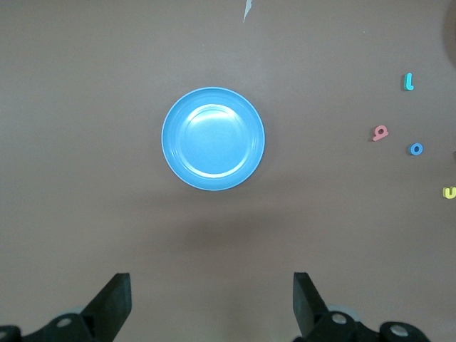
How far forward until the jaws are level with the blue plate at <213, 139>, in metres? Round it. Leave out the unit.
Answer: 0.39
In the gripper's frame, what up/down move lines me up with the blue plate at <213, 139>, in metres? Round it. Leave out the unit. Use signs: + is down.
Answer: -0.10
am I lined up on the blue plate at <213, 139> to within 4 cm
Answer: no
